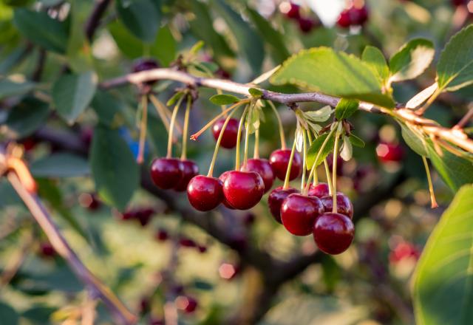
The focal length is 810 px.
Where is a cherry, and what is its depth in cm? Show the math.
Pixel: (300, 213)
Edges: (287, 229), (314, 196)
Size in the image = sqrt((314 - 287)^2 + (229 - 196)^2) = 43 px
True size ≈ 1.8 cm
Depth = focal length * true size / size in the image = 810 * 1.8 / 43 = 33.9 cm
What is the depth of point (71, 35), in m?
0.517
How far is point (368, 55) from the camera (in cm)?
34.8
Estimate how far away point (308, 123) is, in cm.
36.4
